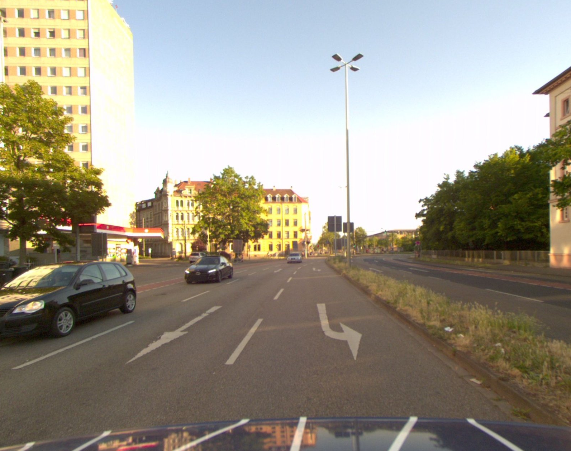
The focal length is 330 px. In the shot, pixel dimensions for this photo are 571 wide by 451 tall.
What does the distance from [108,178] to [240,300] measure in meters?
51.1

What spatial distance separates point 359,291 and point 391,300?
14.9 ft

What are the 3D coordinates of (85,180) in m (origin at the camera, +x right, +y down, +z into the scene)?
(-11.68, -2.52, 20.23)

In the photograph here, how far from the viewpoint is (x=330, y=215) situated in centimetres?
5581

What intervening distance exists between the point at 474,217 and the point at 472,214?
52.0 inches

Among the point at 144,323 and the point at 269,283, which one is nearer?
the point at 144,323

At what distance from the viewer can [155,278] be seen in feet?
77.0

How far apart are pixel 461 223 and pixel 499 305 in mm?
27065

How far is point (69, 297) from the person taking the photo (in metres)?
6.80

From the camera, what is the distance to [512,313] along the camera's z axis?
7.70 m

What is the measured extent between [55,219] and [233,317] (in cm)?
1502

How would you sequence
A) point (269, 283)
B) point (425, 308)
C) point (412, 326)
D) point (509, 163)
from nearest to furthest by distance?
point (412, 326)
point (425, 308)
point (269, 283)
point (509, 163)

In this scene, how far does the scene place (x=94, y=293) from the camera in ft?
24.3

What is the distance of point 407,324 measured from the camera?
6.26 metres

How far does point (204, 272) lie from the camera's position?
16754 mm

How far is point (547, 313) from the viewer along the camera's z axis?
7.61 metres

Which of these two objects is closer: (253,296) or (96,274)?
(96,274)

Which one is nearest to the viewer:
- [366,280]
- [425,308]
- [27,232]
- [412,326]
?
[412,326]

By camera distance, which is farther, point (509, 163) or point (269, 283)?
point (509, 163)

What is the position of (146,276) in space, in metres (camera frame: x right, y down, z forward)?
(-10.35, 3.94, 24.93)

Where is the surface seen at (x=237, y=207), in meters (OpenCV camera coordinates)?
(-8.32, -2.99, 59.45)

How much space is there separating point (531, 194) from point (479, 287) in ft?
64.0

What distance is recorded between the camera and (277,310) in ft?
29.7
